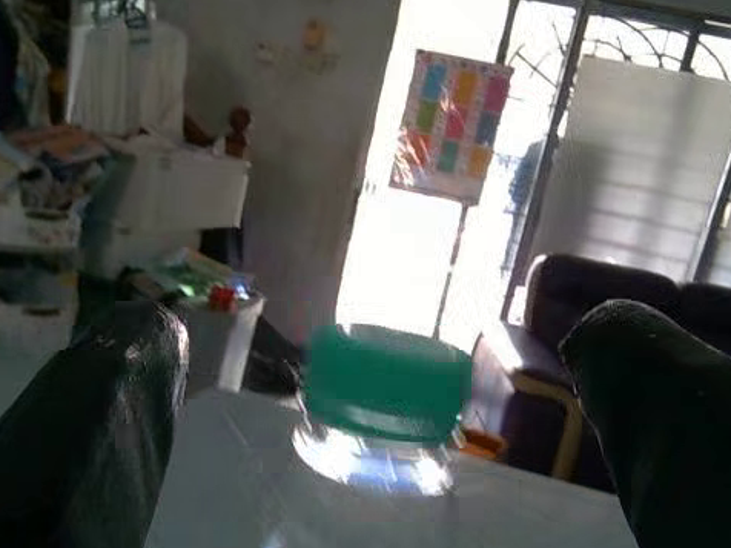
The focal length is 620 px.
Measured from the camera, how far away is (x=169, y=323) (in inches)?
3.73

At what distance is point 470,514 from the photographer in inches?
19.99

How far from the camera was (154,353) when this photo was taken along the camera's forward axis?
82 mm

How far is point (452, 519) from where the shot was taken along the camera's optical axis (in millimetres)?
490

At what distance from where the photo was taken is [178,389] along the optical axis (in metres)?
0.10

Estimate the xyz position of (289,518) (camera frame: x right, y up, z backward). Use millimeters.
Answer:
(-53, -172, -431)

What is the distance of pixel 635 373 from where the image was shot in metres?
0.09

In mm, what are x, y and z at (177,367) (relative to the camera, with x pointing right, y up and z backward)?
(-28, -14, -93)

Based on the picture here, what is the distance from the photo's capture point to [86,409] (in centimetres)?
6.6

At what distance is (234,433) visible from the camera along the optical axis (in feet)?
1.79

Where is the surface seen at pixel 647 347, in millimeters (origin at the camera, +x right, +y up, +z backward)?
(38, -10, -86)

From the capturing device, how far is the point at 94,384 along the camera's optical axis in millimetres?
70
